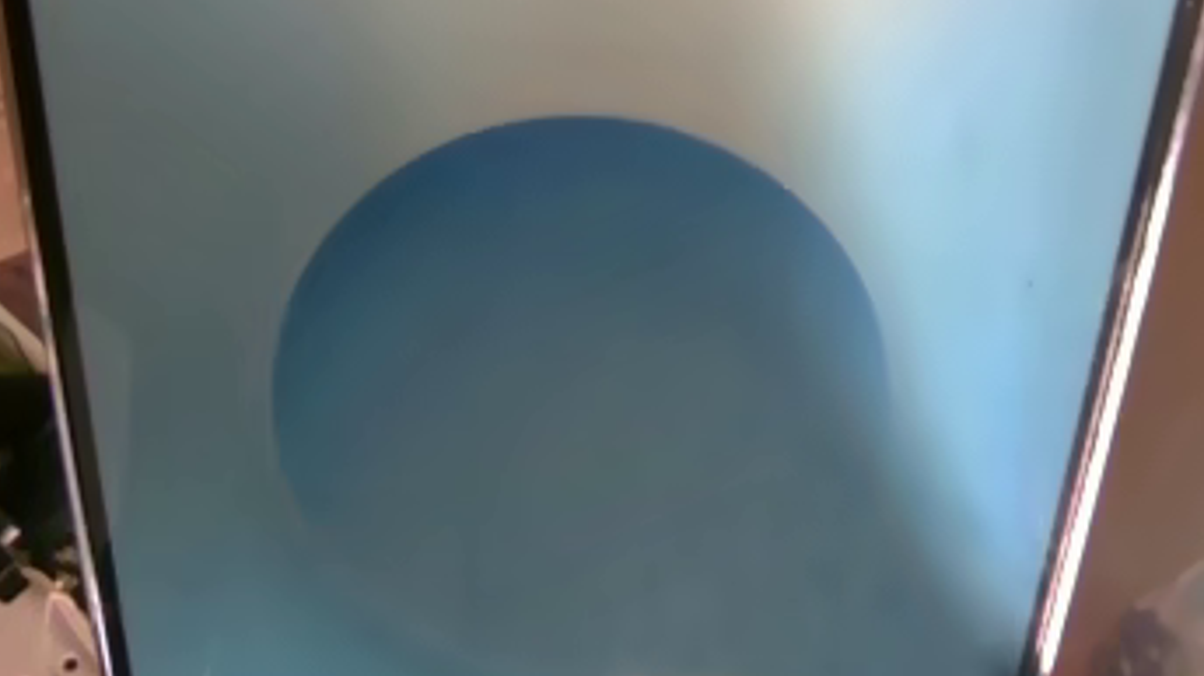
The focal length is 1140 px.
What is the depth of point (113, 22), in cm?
6.8
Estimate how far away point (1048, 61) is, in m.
0.067
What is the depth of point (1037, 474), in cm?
7.7
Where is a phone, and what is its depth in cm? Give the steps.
Pixel: (603, 71)
Endpoints: (61, 371), (1121, 371)
Span in pixels = 1121 - 61 = 1060 px
Physical span ≈ 6.9 cm
Distance = focal length · physical span / span in pixels = 1140 · 6.9 / 1060 = 7.4 cm
